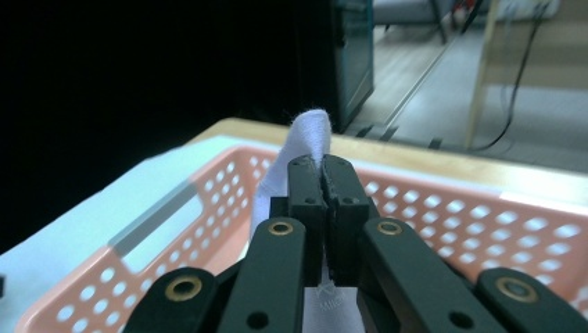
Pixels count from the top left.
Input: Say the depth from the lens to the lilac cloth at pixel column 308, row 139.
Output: ~0.12 m
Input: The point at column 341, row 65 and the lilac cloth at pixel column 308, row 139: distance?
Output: ~1.42 m
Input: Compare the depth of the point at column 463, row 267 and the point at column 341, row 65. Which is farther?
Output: The point at column 341, row 65
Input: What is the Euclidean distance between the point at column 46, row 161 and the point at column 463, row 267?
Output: ~1.03 m
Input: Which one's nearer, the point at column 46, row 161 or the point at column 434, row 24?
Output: The point at column 46, row 161
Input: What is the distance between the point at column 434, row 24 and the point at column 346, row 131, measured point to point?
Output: ~1.75 m
